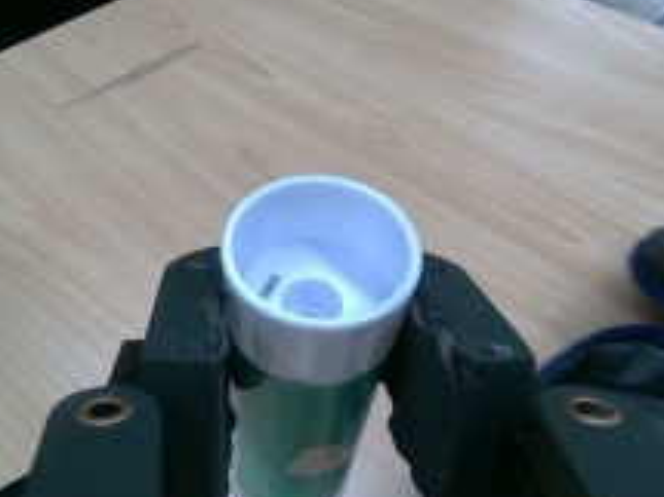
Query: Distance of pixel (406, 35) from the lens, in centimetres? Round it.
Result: roughly 39 centimetres
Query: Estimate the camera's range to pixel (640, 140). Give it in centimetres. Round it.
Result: roughly 34 centimetres
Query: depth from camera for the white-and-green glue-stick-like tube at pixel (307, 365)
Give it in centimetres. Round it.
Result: roughly 9 centimetres
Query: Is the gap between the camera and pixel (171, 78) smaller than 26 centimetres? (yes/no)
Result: no
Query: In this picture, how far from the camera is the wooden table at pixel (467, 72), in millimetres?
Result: roughly 370 millimetres
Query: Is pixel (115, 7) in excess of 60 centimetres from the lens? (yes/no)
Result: no
